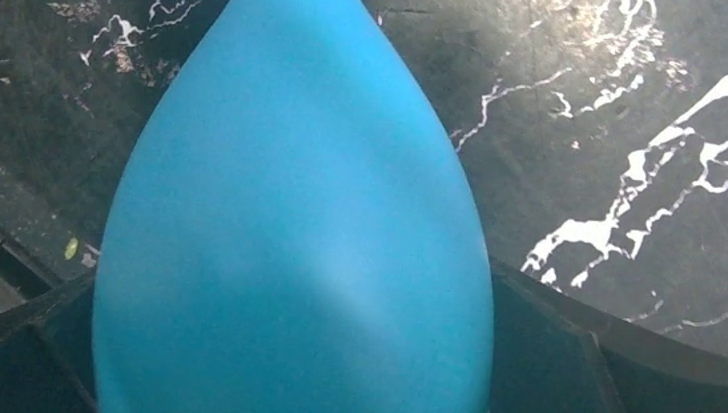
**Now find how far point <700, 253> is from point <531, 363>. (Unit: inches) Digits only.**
3.4

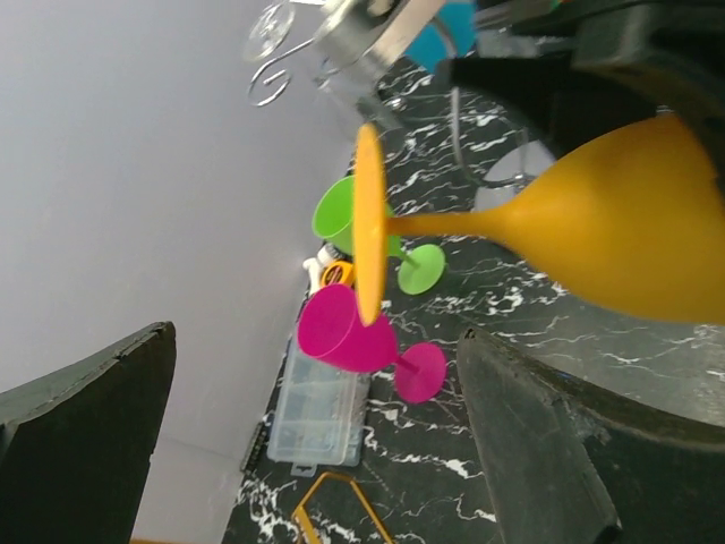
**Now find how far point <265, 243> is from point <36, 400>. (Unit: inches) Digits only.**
28.7

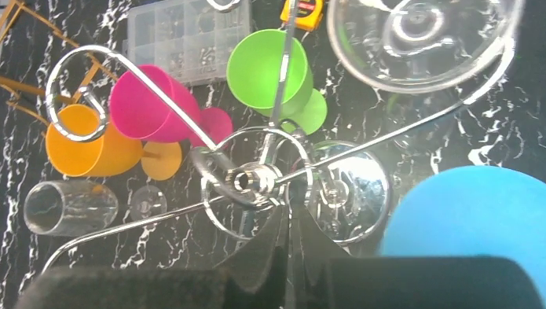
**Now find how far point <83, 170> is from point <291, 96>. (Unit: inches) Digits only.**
10.9

